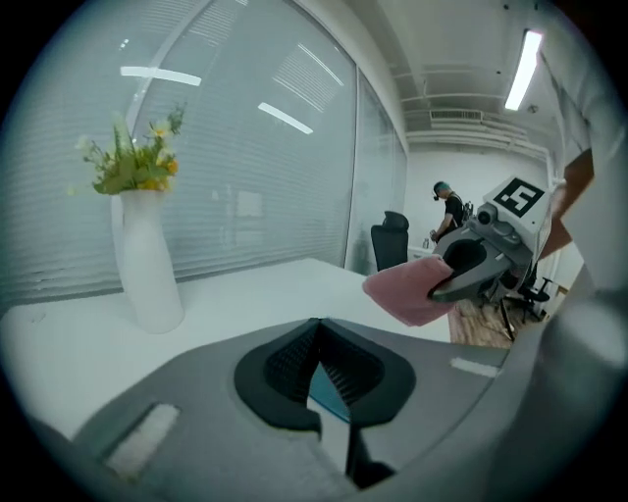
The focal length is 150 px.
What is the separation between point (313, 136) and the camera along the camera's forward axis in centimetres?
62.3

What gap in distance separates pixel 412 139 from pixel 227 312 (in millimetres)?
3567

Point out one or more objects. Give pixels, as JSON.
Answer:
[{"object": "teal cover", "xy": [330, 397]}]

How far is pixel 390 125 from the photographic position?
4.573 feet

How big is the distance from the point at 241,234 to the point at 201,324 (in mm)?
331

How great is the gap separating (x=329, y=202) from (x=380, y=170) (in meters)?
0.91

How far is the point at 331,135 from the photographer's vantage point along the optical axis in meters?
0.71

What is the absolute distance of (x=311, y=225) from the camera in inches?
29.67

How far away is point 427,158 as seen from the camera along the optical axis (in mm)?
2250

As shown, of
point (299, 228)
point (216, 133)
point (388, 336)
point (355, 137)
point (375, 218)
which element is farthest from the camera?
point (375, 218)

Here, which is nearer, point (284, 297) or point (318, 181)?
point (284, 297)

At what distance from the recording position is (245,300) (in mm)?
343

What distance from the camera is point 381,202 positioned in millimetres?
1456

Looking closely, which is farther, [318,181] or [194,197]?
[318,181]

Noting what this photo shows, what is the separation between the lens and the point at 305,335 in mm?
87

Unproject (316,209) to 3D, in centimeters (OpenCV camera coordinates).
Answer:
(0.1, -20.5, 75.6)

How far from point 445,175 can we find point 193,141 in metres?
3.52

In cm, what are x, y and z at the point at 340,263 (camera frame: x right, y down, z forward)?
(18.0, 10.8, 106.2)
